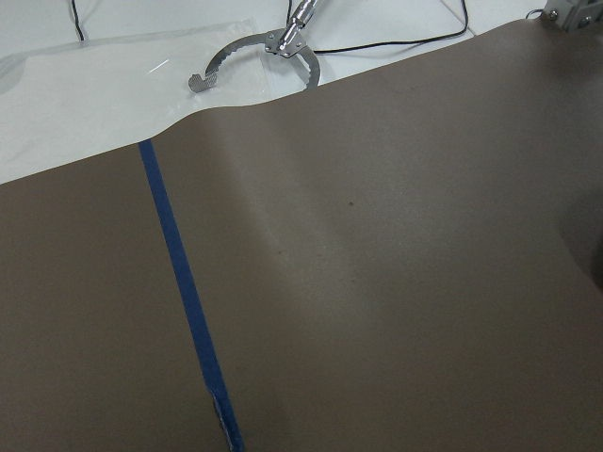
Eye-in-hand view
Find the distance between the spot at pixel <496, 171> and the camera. 31.2 cm.
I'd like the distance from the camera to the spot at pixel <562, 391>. 23.6 cm.
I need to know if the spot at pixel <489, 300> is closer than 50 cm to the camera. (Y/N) Y.
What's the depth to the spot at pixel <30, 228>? 30.1 cm.
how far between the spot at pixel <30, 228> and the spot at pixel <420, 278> 26.4 cm.
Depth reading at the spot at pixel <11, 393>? 24.6 cm.
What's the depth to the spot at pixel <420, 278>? 27.3 cm.
